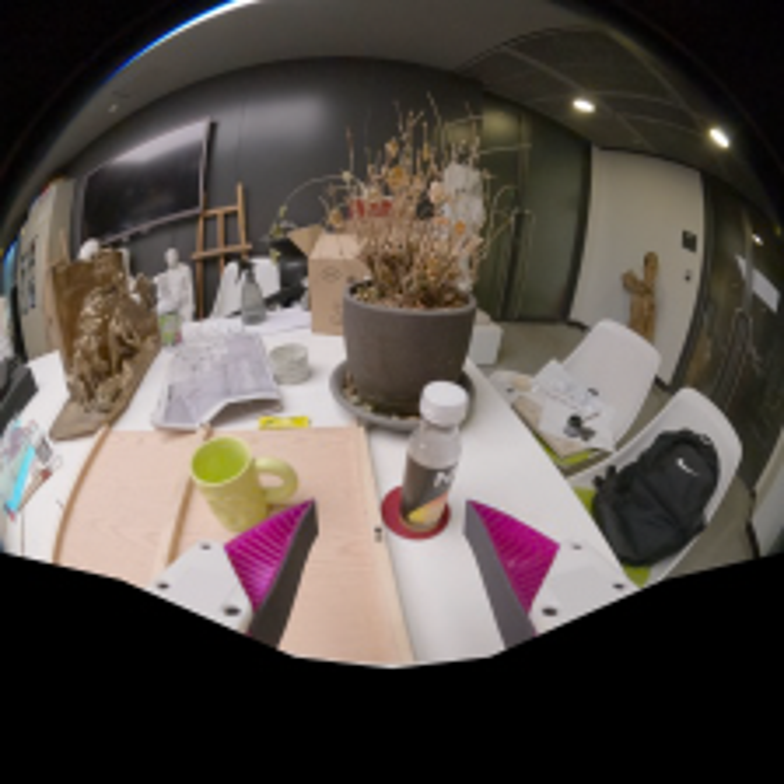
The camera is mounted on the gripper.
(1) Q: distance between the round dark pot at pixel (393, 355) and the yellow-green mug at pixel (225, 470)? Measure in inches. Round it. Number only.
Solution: 11
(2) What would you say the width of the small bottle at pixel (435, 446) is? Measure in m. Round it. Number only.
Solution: 0.04
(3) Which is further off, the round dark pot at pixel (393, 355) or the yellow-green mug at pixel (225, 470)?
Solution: round dark pot
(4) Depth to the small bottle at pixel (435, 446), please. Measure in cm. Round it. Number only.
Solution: 28
